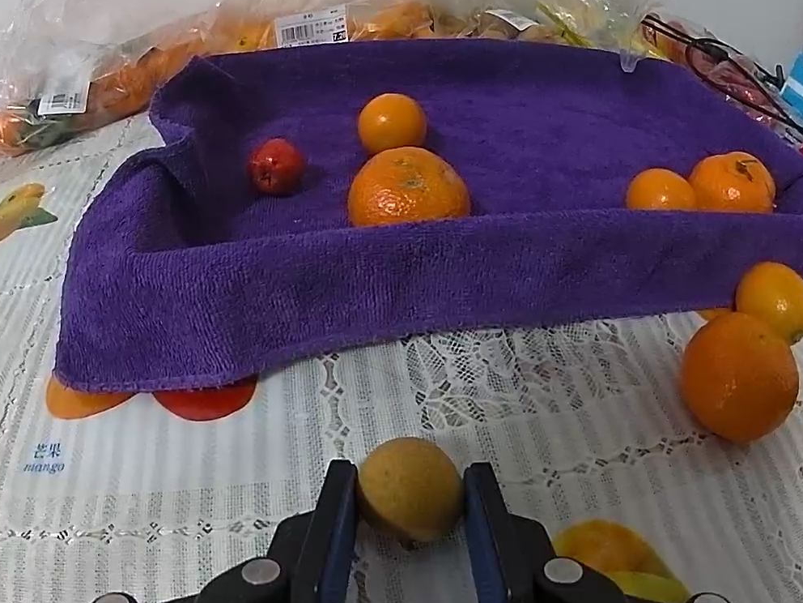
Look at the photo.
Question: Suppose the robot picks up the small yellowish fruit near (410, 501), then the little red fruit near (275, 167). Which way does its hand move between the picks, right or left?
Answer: left

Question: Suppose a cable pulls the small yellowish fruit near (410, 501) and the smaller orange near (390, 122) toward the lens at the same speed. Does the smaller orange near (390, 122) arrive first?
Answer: no

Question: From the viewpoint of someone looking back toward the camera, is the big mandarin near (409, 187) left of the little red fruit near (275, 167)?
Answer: yes

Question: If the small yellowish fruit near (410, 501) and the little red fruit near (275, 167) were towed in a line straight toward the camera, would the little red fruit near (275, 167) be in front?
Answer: no

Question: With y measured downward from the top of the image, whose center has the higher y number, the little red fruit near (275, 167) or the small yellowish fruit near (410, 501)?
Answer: the small yellowish fruit

